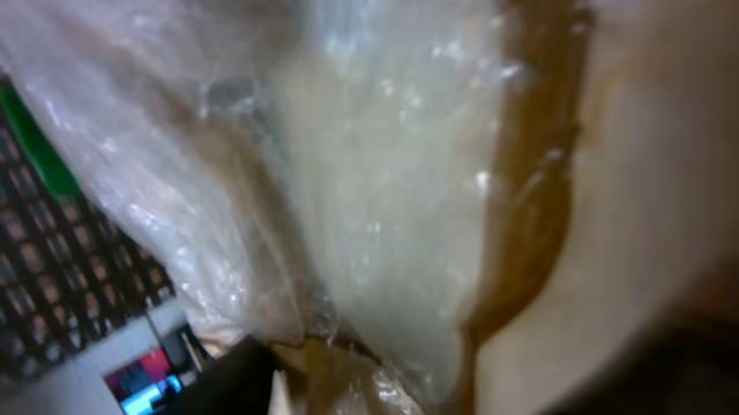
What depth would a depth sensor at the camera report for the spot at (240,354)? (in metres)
Close to 0.074 m.
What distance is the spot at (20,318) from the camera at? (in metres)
I'd estimate 0.368 m.
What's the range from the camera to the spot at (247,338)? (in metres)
It's about 0.080 m away.
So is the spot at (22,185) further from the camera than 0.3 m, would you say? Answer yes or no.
Yes.
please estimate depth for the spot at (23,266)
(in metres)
It's 0.365 m away.
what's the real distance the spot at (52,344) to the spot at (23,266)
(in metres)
I get 0.088 m.
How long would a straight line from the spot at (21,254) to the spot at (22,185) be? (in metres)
Roughly 0.068 m.
